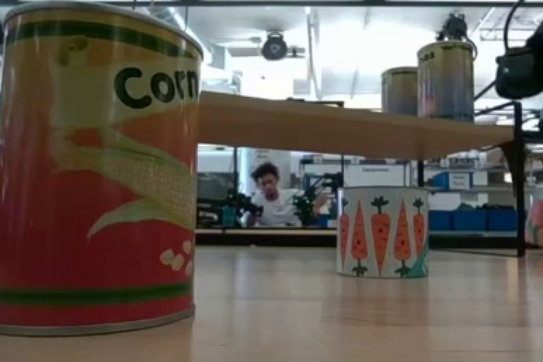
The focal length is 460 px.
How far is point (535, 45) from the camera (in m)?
0.629
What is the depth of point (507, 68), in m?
0.657
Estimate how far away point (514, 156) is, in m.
0.610
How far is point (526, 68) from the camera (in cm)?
63.0
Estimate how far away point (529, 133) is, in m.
0.609
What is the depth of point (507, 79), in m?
0.659
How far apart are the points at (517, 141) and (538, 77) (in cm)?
9.4
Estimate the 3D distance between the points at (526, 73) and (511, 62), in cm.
3.3
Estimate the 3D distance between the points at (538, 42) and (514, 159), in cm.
15.9
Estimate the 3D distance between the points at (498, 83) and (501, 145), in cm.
11.2
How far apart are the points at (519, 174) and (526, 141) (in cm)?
4.7
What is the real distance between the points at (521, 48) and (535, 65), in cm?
4.7
